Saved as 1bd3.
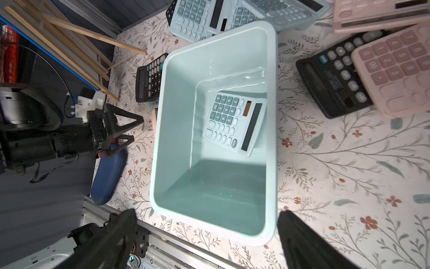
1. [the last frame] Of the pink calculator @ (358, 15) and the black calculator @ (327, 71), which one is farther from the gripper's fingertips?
The pink calculator.
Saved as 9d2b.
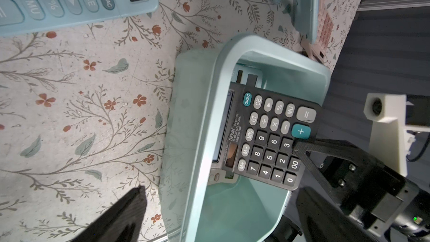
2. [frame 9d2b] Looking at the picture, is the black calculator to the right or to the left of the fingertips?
Right.
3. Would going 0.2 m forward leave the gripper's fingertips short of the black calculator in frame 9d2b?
No.
